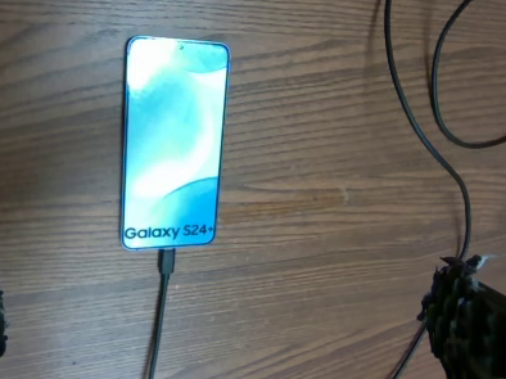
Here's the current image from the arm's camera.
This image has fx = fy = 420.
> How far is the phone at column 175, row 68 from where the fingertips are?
Close to 22.3cm.
